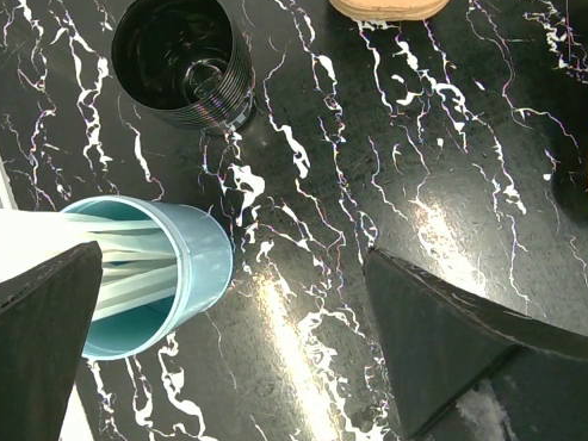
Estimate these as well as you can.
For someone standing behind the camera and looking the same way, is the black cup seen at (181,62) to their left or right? left
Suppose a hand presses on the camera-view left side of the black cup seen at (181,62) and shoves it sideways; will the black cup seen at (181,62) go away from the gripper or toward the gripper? toward the gripper
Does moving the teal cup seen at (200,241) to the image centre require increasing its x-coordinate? yes
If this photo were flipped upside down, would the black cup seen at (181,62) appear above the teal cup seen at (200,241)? no
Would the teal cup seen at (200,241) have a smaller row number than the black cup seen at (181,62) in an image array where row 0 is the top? no
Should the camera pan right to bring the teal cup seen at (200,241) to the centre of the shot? no
